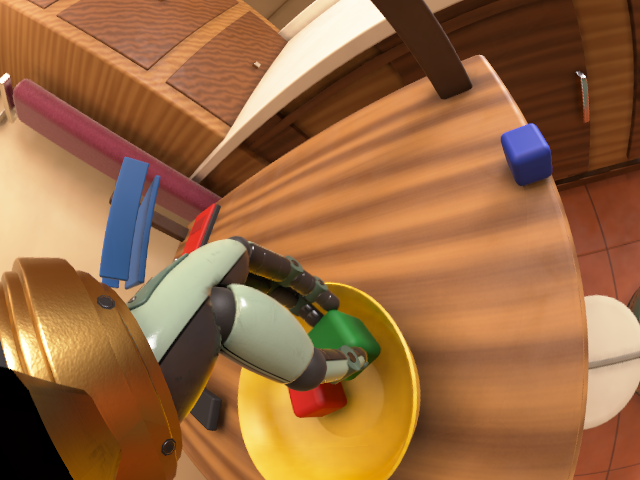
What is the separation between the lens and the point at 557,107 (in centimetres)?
46.5

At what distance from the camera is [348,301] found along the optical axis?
0.19 meters

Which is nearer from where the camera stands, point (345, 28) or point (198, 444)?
point (198, 444)

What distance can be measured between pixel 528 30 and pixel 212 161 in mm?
1035

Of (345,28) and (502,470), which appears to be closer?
(502,470)

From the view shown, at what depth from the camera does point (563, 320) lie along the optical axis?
0.351 feet

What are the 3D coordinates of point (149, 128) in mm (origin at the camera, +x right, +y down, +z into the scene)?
(-644, -421, 793)

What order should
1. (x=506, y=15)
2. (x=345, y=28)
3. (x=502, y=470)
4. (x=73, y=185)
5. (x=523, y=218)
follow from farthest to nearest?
(x=73, y=185) > (x=345, y=28) > (x=506, y=15) > (x=523, y=218) > (x=502, y=470)

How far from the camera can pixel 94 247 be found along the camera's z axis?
83.8cm

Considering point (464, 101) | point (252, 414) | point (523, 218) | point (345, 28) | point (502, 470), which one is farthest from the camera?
point (345, 28)

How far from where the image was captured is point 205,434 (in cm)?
29.4

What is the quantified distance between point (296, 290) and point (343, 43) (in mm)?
539

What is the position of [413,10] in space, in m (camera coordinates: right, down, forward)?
(0.089, -0.218, 0.173)

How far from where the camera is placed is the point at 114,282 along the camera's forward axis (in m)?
0.36

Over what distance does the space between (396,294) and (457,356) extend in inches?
2.86

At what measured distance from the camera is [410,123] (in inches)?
11.13

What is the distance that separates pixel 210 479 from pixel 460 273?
0.41m

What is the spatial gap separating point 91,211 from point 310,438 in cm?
122.7

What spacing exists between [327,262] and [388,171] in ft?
0.39

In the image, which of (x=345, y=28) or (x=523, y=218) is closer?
(x=523, y=218)

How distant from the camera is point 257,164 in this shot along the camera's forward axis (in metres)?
0.93

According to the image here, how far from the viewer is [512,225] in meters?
0.16

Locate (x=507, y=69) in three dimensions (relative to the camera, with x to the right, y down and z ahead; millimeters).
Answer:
(467, -425, 443)
